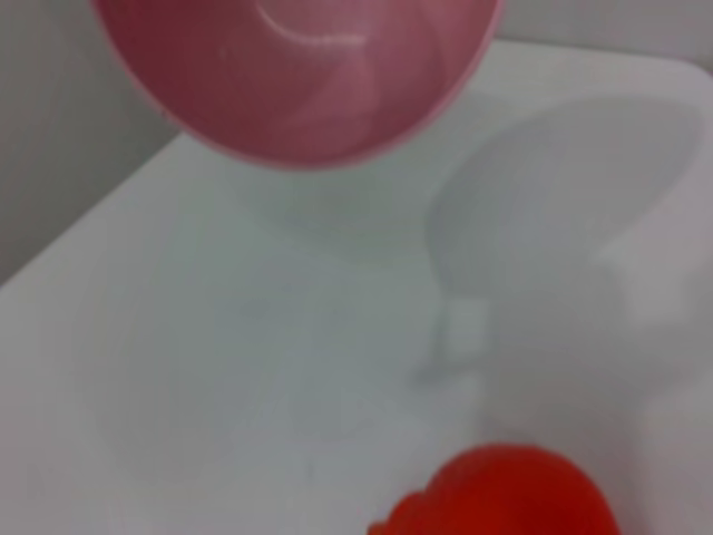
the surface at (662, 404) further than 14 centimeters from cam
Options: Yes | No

Yes

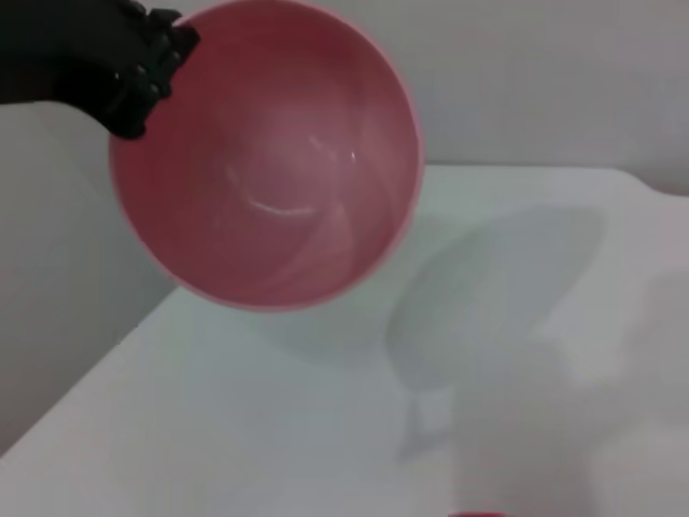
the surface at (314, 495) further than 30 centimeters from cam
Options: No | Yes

Yes

